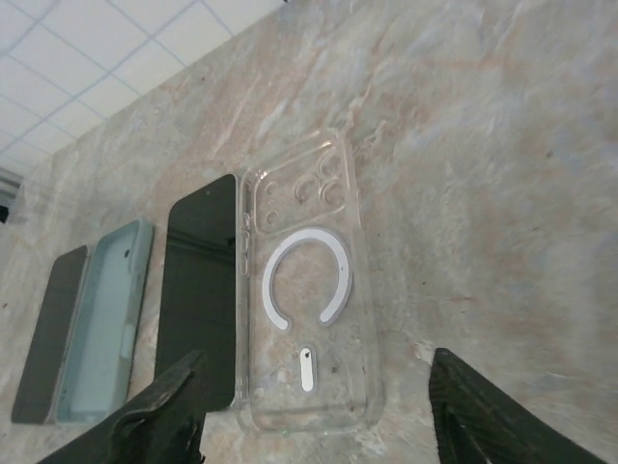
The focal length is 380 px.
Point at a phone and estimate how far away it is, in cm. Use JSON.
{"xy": [35, 395], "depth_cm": 29.9}
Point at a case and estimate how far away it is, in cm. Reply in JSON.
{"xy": [299, 195], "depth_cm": 22.5}
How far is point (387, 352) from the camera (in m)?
0.16
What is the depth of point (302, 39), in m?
0.28
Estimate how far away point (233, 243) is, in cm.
22.9
